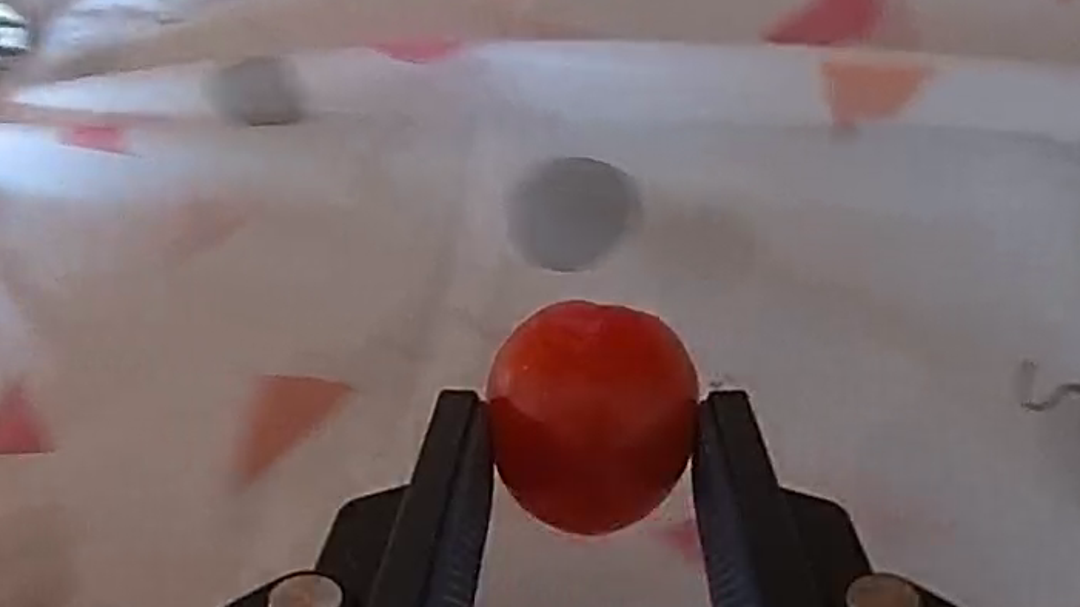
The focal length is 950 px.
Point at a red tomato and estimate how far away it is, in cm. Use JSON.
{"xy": [589, 395], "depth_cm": 11.6}
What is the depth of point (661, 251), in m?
0.21
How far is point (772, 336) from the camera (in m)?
0.20
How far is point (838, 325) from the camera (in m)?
0.20
